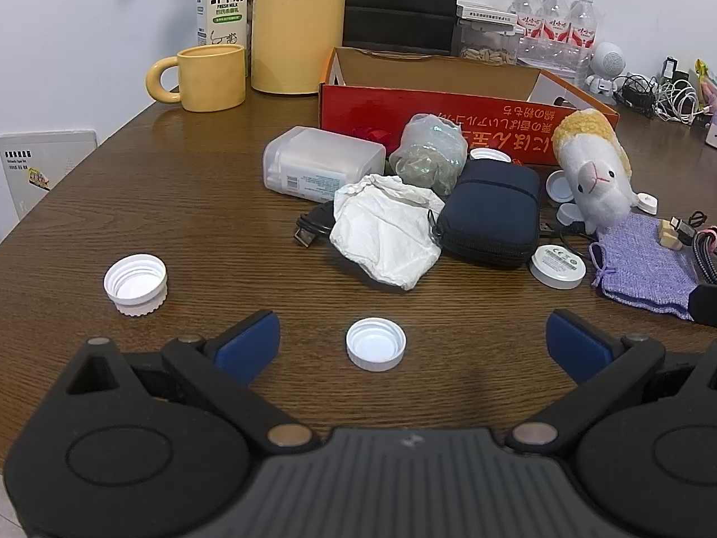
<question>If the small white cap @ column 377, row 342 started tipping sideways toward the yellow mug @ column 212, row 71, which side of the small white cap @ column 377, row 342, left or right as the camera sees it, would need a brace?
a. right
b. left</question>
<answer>b</answer>
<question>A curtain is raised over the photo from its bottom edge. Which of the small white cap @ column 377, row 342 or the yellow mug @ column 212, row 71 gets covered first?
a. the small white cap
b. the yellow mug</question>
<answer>a</answer>
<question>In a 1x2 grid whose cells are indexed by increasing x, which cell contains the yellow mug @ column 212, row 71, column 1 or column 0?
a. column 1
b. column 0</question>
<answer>b</answer>
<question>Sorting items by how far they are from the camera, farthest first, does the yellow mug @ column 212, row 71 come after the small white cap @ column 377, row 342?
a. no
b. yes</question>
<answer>a</answer>
